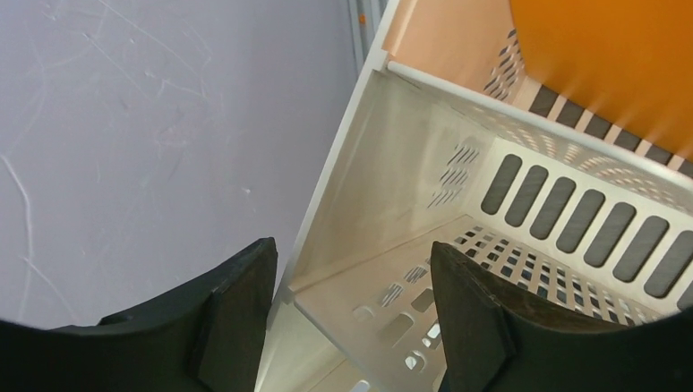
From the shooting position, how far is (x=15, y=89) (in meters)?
0.17

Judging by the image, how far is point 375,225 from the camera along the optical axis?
0.18m

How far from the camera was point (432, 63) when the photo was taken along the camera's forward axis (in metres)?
0.16

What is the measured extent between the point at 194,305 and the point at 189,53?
0.717ft

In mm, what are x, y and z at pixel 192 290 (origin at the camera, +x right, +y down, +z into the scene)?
(-38, 23, 97)

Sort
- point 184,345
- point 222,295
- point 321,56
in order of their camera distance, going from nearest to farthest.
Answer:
point 184,345
point 222,295
point 321,56

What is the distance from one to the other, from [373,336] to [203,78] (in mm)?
208

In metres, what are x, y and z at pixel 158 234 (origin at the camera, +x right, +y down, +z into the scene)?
(-0.108, 0.023, 0.226)

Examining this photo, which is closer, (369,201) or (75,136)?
(369,201)

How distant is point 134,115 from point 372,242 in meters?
0.15

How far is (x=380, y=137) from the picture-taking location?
15.4 centimetres

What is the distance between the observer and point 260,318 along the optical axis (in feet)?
0.39

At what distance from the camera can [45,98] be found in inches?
7.17

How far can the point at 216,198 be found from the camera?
0.26m

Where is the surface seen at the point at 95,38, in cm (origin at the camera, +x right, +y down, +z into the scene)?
(-13.0, -8.2, 20.4)

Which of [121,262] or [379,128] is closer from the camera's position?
[379,128]

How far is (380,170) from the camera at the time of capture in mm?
167

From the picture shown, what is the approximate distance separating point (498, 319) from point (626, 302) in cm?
25.5

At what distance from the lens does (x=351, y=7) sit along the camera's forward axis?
0.45m

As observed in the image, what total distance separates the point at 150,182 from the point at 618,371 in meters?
0.23

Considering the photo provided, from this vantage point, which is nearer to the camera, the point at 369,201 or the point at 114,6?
the point at 369,201

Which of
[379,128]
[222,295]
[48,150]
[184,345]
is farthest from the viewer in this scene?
[48,150]
